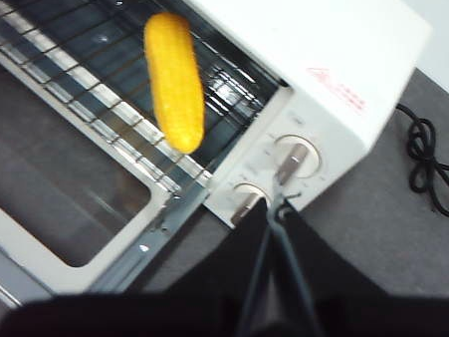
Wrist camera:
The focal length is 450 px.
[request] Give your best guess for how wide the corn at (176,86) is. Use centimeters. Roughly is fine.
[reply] about 4 centimeters
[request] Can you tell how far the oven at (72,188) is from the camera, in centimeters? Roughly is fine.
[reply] about 39 centimeters
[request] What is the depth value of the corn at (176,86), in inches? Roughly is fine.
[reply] about 14 inches
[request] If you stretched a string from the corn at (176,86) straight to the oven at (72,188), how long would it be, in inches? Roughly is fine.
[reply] about 5 inches
